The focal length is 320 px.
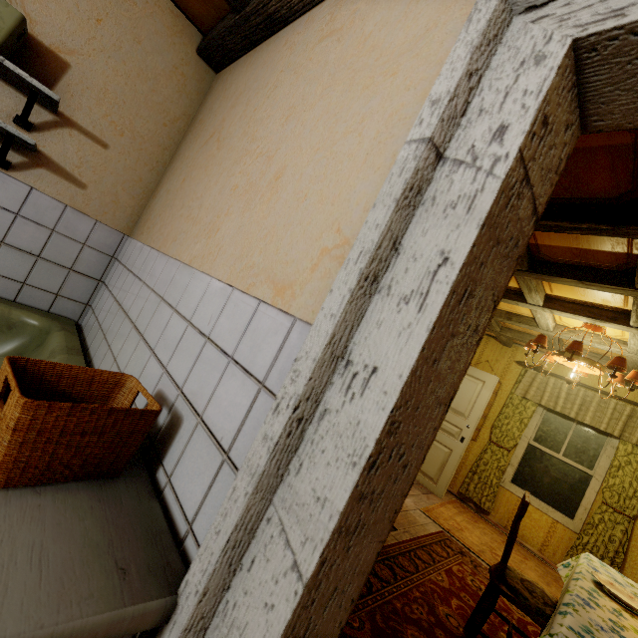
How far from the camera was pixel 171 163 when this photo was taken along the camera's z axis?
7.23ft

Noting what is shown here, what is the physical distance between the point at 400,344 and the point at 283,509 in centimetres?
38

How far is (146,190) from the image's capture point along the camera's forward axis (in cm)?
224

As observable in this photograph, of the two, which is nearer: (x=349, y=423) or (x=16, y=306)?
(x=349, y=423)

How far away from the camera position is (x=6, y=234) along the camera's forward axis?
187 cm

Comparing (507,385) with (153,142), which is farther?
(507,385)

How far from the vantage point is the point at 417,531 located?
3516mm

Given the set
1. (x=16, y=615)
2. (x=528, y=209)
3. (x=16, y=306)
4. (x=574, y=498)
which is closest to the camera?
(x=16, y=615)

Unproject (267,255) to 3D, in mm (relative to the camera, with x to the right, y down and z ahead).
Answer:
(-156, -192, 968)

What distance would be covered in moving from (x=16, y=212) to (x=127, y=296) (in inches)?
34.6

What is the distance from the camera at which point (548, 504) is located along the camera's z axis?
4832mm

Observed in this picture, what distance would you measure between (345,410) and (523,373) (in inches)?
237

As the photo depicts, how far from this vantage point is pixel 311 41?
1360 millimetres

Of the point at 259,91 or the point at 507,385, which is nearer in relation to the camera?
the point at 259,91

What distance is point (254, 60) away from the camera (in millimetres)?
1811

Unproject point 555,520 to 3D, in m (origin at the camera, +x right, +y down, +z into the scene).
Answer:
(3.45, 2.94, 4.65)

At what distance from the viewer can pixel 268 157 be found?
4.00 feet

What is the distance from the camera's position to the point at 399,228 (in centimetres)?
64

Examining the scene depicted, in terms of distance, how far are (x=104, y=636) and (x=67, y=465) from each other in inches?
14.1

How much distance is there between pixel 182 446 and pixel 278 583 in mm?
476

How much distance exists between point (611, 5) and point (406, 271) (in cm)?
55

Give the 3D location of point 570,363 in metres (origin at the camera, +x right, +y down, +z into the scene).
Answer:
(2.90, 0.51, 3.67)

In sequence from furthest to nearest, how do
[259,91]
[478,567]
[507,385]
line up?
[507,385] > [478,567] > [259,91]
